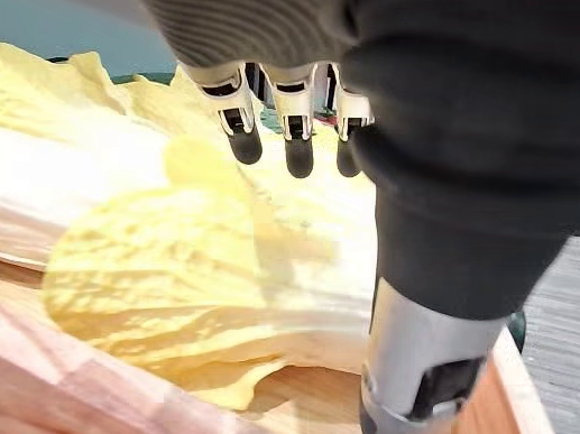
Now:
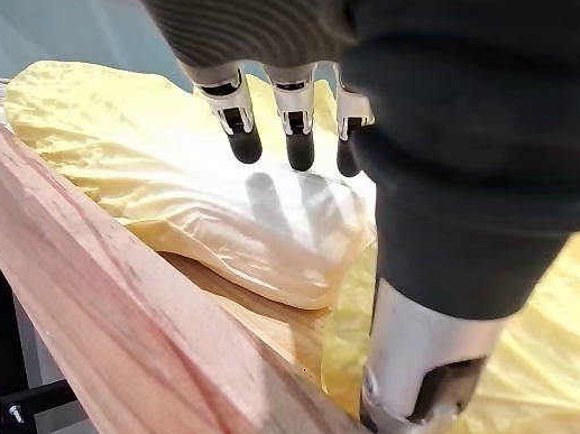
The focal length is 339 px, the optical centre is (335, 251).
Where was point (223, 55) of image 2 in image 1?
on the gripper
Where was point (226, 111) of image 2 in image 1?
on the gripper
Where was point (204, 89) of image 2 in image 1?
on the gripper
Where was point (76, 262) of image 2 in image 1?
out of view
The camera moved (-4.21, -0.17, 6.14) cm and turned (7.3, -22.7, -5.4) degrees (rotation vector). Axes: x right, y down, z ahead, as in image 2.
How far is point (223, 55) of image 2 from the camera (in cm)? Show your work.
In image 1: it moves with the camera, so can't triangulate
Depth by eye ≈ 9.0 cm
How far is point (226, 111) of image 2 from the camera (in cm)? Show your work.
In image 1: it moves with the camera, so can't triangulate
Depth by eye ≈ 15.0 cm
